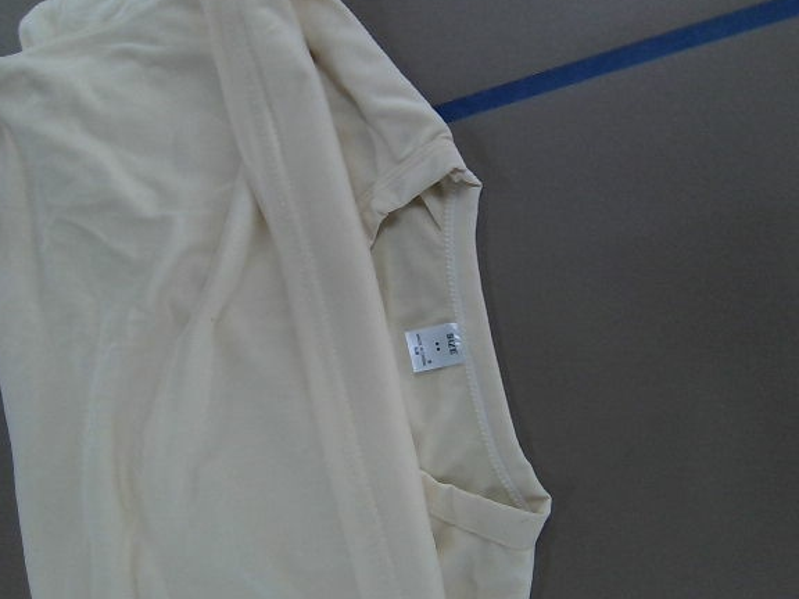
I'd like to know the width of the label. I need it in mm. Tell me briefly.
Close to 26 millimetres.
